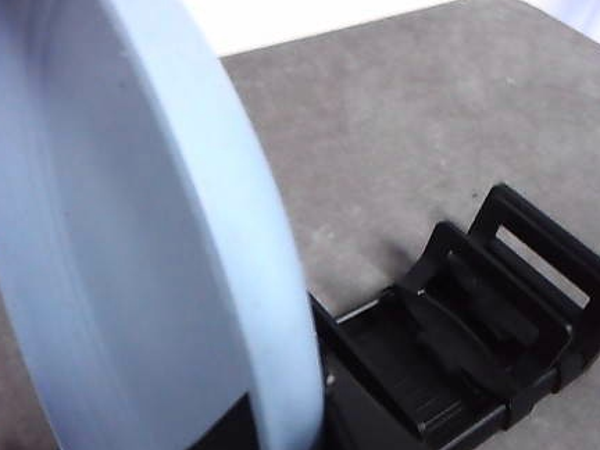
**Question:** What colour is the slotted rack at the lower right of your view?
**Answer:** The rack is black.

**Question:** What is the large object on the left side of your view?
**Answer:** It is a light blue plate.

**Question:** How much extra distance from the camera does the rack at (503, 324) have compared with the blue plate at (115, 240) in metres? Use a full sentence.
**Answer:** How much farther the rack at (503, 324) is than the blue plate at (115, 240) from the camera: 0.22 m.

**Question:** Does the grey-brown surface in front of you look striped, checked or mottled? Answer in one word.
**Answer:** Mottled

